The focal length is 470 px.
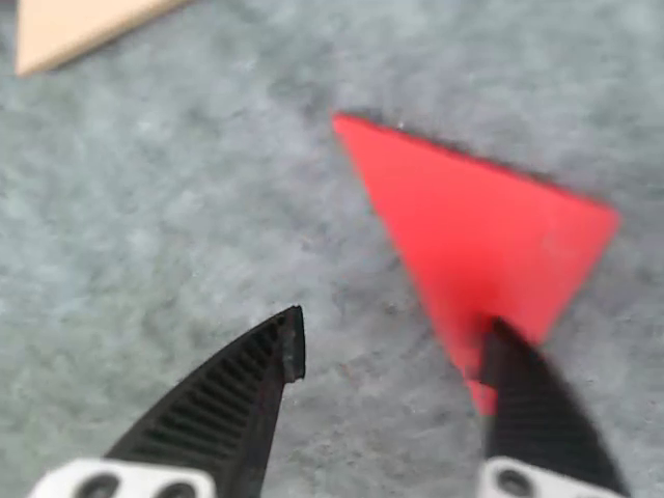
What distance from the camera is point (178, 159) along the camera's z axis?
116 millimetres

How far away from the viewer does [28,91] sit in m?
0.111

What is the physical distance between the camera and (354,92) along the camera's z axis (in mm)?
107

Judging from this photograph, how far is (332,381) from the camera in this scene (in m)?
0.146

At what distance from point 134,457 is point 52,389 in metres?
0.098

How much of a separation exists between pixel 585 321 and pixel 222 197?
10.4 cm

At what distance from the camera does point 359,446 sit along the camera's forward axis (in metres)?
0.159

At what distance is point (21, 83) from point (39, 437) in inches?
4.81

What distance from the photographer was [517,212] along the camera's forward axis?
113mm

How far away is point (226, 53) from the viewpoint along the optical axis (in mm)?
104

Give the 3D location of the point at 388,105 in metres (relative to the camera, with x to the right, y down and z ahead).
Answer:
(0.010, -0.033, 0.107)

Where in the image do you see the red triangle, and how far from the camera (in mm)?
[488, 229], 115 mm

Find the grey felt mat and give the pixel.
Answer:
[157,208]

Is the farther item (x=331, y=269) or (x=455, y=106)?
(x=331, y=269)

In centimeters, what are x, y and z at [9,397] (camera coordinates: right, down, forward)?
(-11.2, 5.0, 15.6)

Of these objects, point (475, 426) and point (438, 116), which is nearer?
point (438, 116)

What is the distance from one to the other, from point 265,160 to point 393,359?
2.74 inches

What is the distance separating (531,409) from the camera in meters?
0.090
